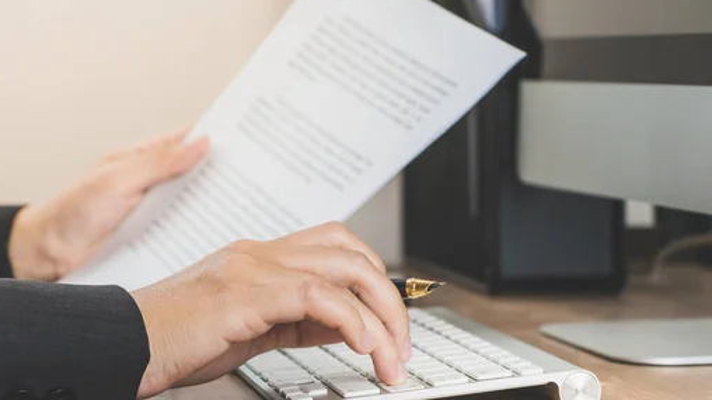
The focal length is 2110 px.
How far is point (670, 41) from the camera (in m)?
1.017
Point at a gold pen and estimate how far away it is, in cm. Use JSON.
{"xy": [415, 287], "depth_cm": 91.8}
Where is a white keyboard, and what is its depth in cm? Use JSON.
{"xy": [429, 369], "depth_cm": 91.0}
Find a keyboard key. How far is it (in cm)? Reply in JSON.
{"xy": [352, 386], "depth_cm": 88.9}
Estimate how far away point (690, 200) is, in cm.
100.7
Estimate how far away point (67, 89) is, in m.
1.376
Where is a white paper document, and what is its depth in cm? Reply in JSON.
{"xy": [311, 121], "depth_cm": 110.3}
